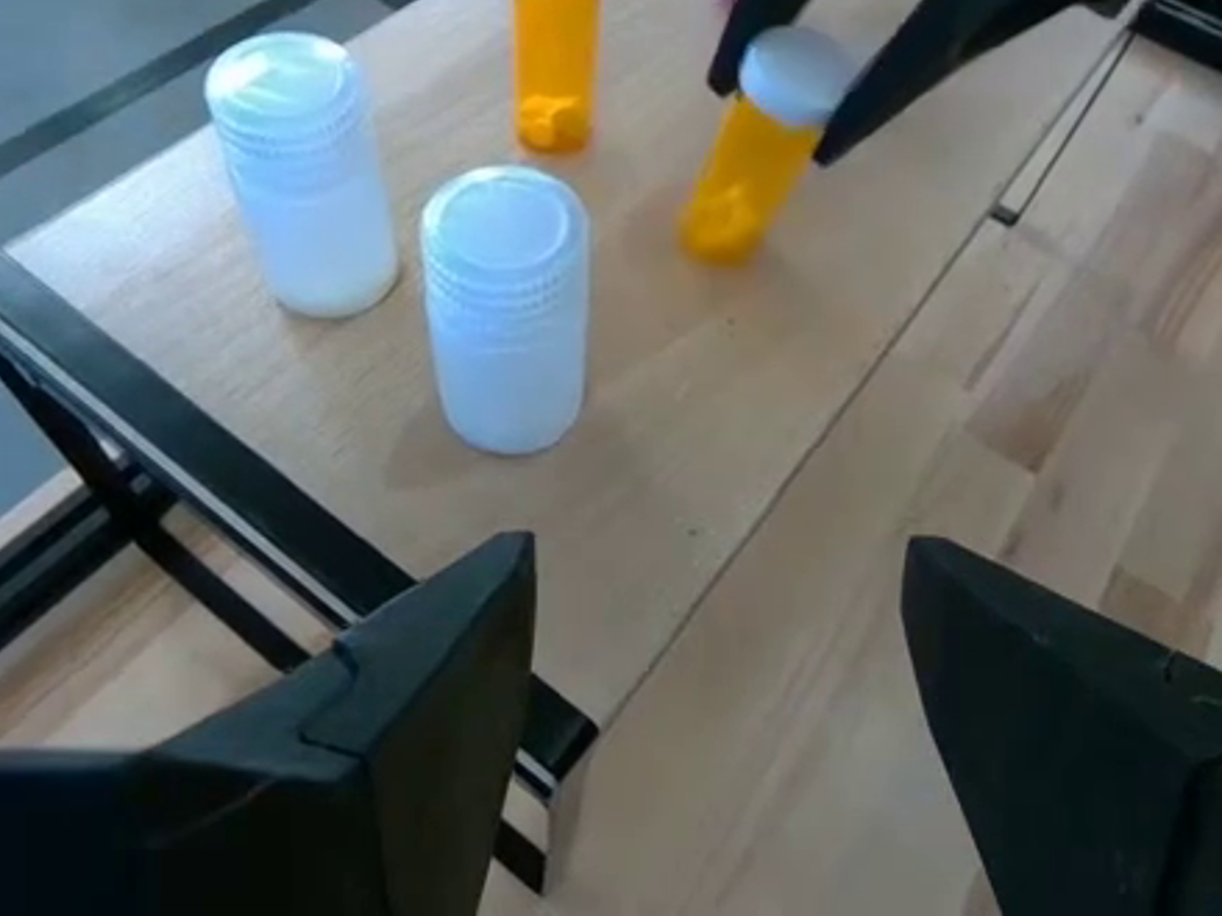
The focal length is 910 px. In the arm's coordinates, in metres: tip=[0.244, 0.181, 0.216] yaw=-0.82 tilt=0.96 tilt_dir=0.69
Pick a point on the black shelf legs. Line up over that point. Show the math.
Black shelf legs: pixel (179, 444)
Going straight down, the gripper lands at: (621, 881)
Offset right in the image ≈ -0.096 m
Offset up in the image ≈ 0.047 m
Image right, in the arm's axes = (cos(yaw), sin(yaw)) = (cos(-0.82), sin(-0.82)) = (0.682, -0.731)
Image up, in the arm's axes = (-sin(yaw), cos(yaw)) = (0.731, 0.682)
Move = offset right * image right + offset up * image up = -0.096 * (0.682, -0.731) + 0.047 * (0.731, 0.682) = (-0.031, 0.102) m
New position = tip + move = (0.244, 0.181) + (-0.031, 0.102) = (0.213, 0.283) m
Length of the move = sqrt((-0.031)^2 + 0.102^2) = 0.107 m
Lined up before the move (within 0.02 m)? 0.107 >= 0.02, so no
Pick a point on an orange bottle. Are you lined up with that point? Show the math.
Orange bottle: pixel (558, 40)
Going straight down, the gripper lands at: (621, 881)
Offset right in the image ≈ -0.032 m
Offset up in the image ≈ 0.172 m
Image right, in the arm's axes = (cos(yaw), sin(yaw)) = (cos(-0.82), sin(-0.82)) = (0.682, -0.731)
Image up, in the arm's axes = (-sin(yaw), cos(yaw)) = (0.731, 0.682)
Move = offset right * image right + offset up * image up = -0.032 * (0.682, -0.731) + 0.172 * (0.731, 0.682) = (0.104, 0.141) m
New position = tip + move = (0.244, 0.181) + (0.104, 0.141) = (0.348, 0.322) m
Length of the move = sqrt(0.104^2 + 0.141^2) = 0.175 m
Lined up (within 0.02 m)? 0.175 >= 0.02, so no
